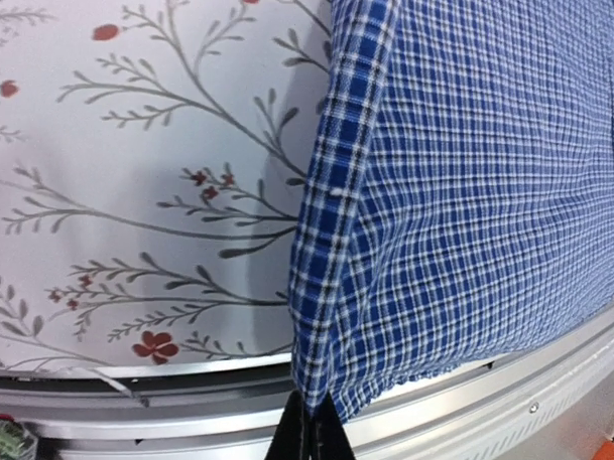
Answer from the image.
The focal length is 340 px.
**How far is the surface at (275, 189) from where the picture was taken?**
10.9 centimeters

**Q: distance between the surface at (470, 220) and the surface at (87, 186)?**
13.9 centimeters

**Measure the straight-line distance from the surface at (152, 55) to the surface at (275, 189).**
5.8 centimeters

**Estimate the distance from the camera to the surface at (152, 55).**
8.7 centimeters

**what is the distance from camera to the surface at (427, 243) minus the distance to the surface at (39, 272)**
3.6 centimeters

